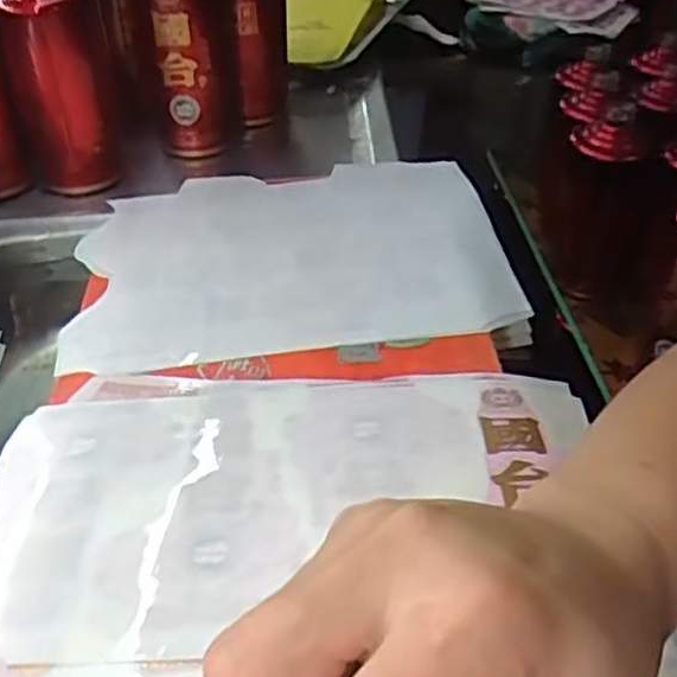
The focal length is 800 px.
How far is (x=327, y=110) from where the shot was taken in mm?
816

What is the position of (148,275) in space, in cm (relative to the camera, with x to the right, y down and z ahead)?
(-13.7, -4.5, 56.8)

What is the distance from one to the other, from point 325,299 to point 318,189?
140mm

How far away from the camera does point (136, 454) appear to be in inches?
16.70

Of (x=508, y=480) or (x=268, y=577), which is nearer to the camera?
(x=268, y=577)

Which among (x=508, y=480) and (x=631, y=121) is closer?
(x=508, y=480)

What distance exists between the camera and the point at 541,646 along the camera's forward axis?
0.17 meters

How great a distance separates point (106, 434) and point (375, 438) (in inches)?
5.83

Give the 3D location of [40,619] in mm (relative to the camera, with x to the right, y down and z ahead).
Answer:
(-131, 124, 352)

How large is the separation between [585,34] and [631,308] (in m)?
1.16

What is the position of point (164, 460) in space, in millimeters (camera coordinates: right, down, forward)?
(-92, 64, 419)

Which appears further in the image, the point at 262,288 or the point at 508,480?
the point at 262,288

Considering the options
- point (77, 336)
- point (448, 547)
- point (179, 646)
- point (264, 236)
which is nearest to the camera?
point (448, 547)

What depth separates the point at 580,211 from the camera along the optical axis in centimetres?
78.7

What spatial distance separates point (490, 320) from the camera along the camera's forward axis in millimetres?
527

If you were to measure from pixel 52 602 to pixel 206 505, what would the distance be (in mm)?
82

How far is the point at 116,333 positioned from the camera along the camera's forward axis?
52.3 cm

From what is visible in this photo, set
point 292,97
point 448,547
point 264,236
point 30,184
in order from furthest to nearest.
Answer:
point 292,97, point 30,184, point 264,236, point 448,547

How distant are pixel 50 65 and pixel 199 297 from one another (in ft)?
0.78

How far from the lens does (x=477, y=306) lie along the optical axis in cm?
53.6

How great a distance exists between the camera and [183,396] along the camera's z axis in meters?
0.46

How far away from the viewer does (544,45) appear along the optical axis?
1770mm

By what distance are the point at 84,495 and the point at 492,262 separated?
32.0 cm
